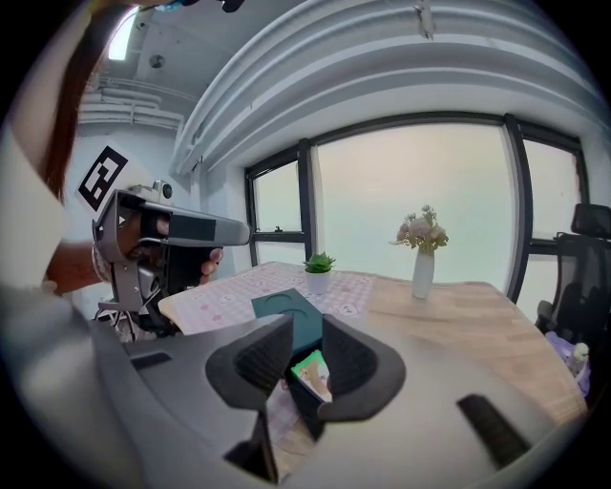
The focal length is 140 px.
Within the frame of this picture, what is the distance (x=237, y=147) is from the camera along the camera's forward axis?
1.333m

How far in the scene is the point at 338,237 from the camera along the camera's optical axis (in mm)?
1240

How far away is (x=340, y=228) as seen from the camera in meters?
1.218

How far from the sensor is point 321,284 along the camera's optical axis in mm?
554

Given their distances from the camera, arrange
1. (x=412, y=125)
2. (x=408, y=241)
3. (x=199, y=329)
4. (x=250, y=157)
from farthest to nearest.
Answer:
(x=250, y=157) → (x=412, y=125) → (x=408, y=241) → (x=199, y=329)

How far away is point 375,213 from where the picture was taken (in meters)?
1.030

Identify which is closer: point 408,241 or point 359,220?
point 408,241

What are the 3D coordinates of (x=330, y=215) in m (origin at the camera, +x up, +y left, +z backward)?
(0.253, -0.200, -1.249)

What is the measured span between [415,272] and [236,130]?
1.859 metres

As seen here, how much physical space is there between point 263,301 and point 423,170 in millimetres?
1220

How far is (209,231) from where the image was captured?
0.115 meters

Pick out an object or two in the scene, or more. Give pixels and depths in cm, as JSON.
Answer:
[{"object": "package", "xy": [312, 372], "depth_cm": 21.7}]

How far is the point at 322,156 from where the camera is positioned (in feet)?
3.897

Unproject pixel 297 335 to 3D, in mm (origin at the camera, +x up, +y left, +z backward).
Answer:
(-191, 23, -270)

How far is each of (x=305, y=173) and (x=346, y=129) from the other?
1.664 feet

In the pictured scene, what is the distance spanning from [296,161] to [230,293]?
128.3cm

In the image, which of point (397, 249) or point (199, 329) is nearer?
point (199, 329)

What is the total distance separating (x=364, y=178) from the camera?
102.8cm
